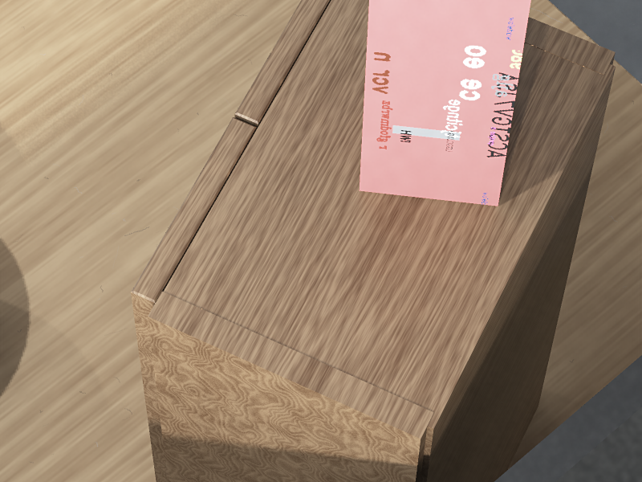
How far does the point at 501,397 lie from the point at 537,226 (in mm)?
208

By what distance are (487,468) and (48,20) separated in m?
0.540

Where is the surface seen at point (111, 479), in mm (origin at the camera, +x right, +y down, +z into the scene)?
(-145, 165, 1656)

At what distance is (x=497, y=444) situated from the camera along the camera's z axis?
1.519 metres

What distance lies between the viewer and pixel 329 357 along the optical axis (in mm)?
1202

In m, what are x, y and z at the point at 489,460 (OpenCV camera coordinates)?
(0.106, 0.139, 1.513)

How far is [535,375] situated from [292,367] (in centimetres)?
40.6

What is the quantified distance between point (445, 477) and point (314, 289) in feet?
0.539

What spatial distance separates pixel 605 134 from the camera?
178.9cm

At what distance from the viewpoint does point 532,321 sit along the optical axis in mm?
1417

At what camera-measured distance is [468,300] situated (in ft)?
3.997

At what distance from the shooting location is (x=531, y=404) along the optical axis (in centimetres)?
163.1

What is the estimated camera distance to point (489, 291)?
1221 millimetres

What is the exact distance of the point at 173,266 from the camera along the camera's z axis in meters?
1.225

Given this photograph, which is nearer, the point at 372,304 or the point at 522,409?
the point at 372,304

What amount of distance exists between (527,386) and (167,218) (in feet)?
1.101

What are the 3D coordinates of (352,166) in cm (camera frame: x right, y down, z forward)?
(1.7, -3.9, 125.4)

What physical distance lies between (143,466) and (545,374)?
0.286 m

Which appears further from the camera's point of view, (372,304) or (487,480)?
(487,480)

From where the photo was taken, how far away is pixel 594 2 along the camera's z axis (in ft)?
8.716
